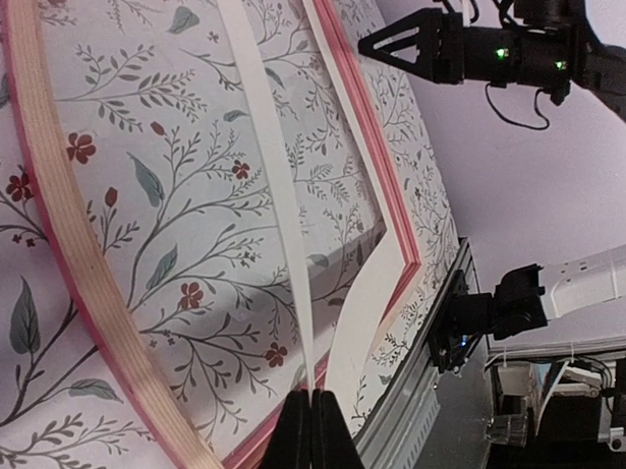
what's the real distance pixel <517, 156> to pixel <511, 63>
0.340 m.
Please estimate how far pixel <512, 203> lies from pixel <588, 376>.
0.860 m.
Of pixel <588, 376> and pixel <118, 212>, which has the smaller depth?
Pixel <118, 212>.
